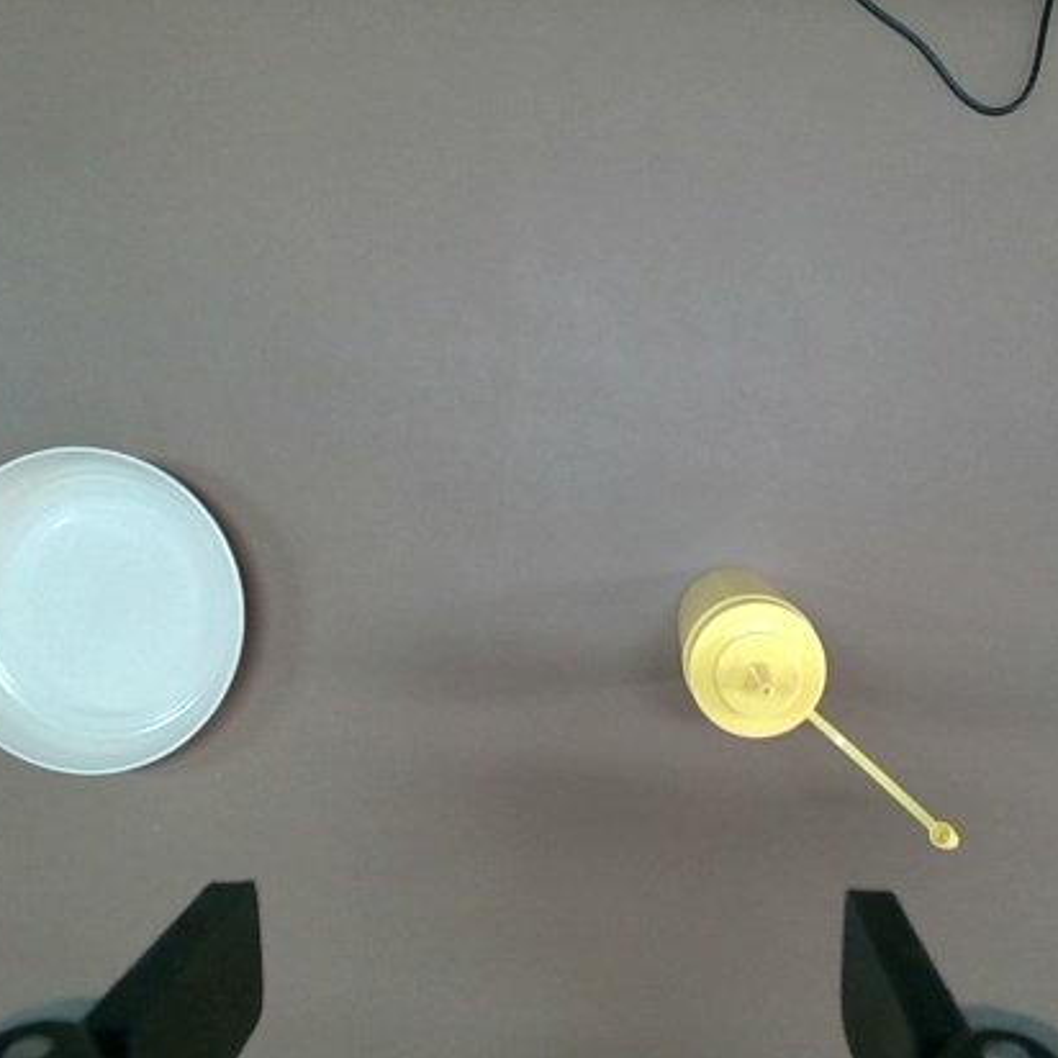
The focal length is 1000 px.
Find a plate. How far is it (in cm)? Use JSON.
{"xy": [80, 584], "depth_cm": 60.9}
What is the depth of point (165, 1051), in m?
0.119
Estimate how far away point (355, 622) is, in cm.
61.2
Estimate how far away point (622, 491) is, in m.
0.601
